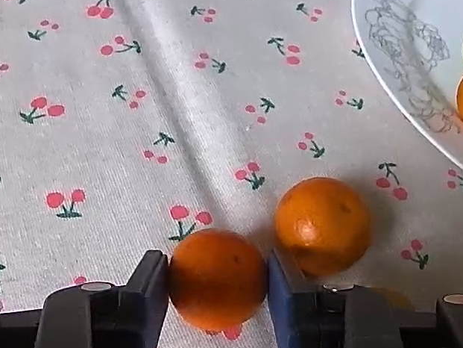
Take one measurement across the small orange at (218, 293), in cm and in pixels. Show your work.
Physical size ≈ 2.7 cm
Edge pixels: (218, 230), (218, 332)
Size in pixels = 332 - 230 = 102 px
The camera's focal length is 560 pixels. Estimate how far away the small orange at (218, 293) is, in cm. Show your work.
Distance = focal length * physical size / size in pixels = 560 * 2.7 / 102 = 14.8 cm
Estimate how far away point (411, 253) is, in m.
0.192
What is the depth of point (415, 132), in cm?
23.0
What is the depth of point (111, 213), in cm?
18.9
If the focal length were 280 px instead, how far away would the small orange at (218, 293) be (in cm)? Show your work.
Distance = focal length * physical size / size in pixels = 280 * 2.7 / 102 = 7.4 cm
